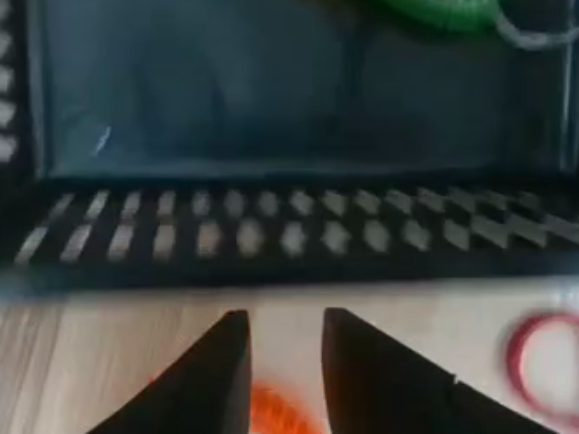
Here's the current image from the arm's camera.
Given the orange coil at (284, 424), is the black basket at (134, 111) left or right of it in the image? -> left
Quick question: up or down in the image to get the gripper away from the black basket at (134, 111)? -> down
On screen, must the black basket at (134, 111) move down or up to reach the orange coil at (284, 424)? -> down
